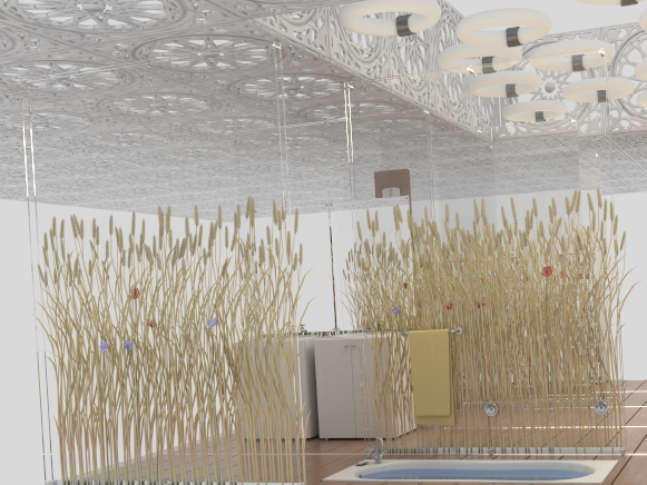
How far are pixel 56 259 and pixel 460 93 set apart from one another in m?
2.83

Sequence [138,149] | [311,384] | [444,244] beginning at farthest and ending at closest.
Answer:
[311,384] > [444,244] > [138,149]

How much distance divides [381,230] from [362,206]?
22 cm

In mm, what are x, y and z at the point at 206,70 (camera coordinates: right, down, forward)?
(-680, -1007, 5991)

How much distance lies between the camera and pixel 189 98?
6.04 m

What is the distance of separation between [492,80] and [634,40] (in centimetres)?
526

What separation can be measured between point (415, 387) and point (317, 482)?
1.05m

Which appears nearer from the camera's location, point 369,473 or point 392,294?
point 369,473

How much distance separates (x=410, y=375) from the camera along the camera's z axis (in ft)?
22.0

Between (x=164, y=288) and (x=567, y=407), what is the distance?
266 cm

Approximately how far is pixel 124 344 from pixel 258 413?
1002mm

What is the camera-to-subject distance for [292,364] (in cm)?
570

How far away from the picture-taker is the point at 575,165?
6296mm

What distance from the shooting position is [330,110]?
29.4 feet

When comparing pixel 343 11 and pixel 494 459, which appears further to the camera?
pixel 343 11

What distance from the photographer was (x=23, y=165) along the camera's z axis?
11438 mm

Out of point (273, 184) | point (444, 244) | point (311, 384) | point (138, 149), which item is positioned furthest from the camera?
point (311, 384)

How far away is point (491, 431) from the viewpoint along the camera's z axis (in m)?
6.46

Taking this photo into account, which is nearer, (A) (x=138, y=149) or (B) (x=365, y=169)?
(A) (x=138, y=149)

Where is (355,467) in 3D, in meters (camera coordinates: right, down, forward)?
(0.21, 1.46, 6.31)

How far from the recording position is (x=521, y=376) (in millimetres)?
6391

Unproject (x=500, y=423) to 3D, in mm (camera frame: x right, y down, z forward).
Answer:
(1175, 1203, 6440)

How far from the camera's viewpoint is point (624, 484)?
521 centimetres
